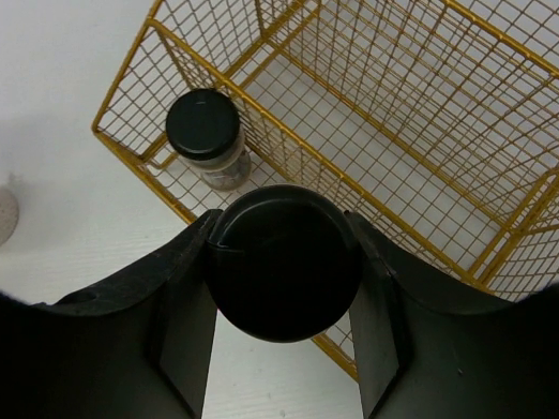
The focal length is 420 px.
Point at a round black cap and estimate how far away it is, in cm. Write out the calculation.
Position in the image: (204, 120)
Opposite edges: (166, 124), (239, 124)
Size in the image = 239 − 166 = 73 px
True size ≈ 3.9 cm
Depth = focal length × true size / size in the image = 420 × 3.9 / 73 = 22.4 cm
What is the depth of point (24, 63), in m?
0.41
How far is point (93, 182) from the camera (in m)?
0.37
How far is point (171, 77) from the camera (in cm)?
36.4
